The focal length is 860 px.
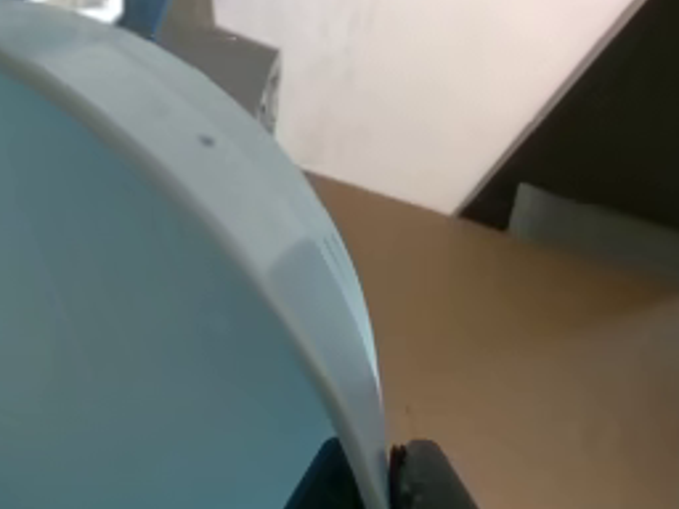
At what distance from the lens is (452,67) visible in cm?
84.7

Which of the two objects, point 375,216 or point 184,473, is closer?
point 184,473

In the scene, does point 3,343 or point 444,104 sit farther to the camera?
point 444,104

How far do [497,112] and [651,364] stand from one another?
58.4 cm

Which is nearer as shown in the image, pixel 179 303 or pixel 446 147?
pixel 179 303

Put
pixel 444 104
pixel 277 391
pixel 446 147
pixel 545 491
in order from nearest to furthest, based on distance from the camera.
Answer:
1. pixel 277 391
2. pixel 444 104
3. pixel 446 147
4. pixel 545 491

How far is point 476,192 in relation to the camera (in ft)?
3.934

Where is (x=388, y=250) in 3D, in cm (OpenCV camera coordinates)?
(7.4, -0.8, 129.0)

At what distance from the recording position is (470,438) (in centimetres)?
124.7

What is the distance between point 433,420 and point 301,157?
0.420 metres

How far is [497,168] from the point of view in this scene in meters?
1.076

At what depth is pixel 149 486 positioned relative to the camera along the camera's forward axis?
0.476 ft

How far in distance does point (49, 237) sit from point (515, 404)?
3.904ft

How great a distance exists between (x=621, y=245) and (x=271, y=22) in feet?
2.462

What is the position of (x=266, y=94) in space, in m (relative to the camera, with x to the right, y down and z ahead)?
(-0.058, -0.129, 0.685)

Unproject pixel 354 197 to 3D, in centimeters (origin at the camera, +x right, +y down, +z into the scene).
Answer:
(2.3, -8.8, 130.4)

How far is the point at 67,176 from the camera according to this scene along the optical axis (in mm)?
127

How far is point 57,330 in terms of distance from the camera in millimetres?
140

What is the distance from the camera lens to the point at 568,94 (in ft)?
2.753

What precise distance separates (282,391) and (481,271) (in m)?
1.193

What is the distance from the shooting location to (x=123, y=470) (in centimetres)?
14.5

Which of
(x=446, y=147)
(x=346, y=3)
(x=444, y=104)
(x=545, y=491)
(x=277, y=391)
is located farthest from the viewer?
(x=545, y=491)

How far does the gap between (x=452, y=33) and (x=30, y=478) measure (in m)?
0.698
